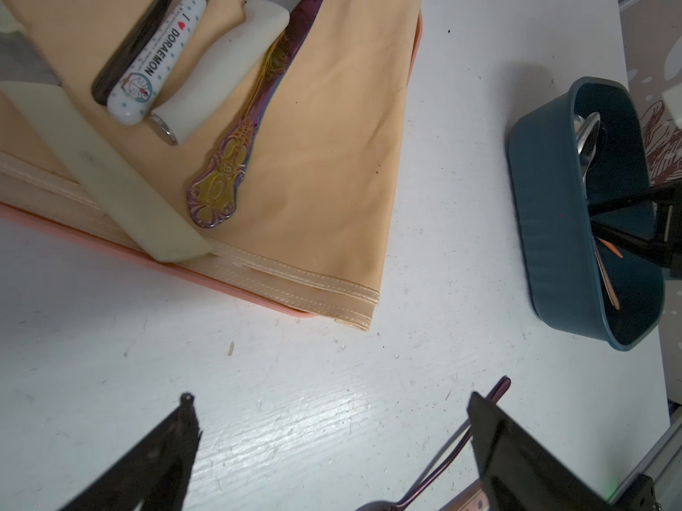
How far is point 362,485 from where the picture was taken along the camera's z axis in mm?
207

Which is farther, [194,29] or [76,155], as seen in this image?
[194,29]

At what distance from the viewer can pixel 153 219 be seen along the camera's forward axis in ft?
0.45

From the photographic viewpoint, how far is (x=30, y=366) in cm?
12.7

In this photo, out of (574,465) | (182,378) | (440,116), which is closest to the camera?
(182,378)

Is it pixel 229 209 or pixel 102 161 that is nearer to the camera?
pixel 102 161

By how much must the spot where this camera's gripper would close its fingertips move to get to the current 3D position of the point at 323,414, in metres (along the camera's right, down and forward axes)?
(-0.010, 0.051, 0.099)

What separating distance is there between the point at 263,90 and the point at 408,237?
0.15 m

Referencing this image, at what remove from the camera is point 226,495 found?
164mm

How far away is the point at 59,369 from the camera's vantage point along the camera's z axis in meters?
0.13

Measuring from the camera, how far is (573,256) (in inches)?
10.35

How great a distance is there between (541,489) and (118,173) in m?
0.18

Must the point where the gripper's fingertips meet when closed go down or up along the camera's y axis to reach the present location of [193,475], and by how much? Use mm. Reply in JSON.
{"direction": "down", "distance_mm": 63}

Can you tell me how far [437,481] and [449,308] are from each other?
0.436 ft

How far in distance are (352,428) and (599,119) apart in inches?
14.30

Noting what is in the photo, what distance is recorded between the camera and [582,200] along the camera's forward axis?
9.73 inches

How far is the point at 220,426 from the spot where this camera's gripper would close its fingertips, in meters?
0.10

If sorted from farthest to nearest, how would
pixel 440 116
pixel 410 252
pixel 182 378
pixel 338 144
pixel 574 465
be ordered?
pixel 574 465
pixel 440 116
pixel 410 252
pixel 338 144
pixel 182 378

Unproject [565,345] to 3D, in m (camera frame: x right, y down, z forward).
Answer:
(0.267, 0.100, 0.350)

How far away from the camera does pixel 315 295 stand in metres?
0.18

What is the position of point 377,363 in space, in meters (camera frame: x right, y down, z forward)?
(0.027, 0.076, 0.218)

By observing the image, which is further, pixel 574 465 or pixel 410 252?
pixel 574 465

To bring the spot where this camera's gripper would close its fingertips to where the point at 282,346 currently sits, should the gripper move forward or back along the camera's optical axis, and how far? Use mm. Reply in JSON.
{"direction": "forward", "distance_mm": 87}

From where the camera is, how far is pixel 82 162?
0.13m

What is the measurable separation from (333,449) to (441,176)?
8.80 inches

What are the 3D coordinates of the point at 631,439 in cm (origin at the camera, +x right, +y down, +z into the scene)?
(41.9, 24.8, 42.7)

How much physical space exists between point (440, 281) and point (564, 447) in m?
0.27
